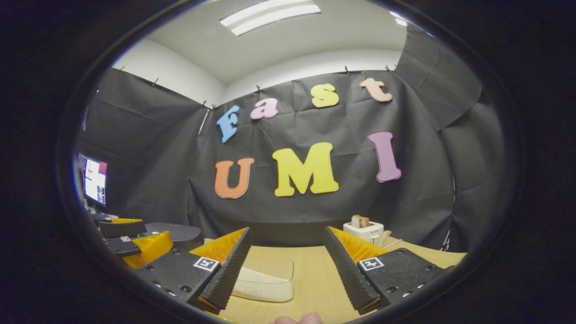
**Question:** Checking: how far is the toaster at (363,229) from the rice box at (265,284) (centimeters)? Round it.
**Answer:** 44 centimeters

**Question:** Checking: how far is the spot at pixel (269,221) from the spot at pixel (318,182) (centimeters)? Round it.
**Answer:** 37 centimeters

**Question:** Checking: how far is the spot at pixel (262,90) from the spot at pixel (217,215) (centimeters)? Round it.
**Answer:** 127 centimeters

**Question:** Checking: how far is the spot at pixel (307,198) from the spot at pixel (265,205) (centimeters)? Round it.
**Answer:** 25 centimeters

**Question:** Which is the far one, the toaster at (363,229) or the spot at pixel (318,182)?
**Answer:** the spot at pixel (318,182)

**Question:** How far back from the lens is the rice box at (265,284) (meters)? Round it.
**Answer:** 0.36 meters

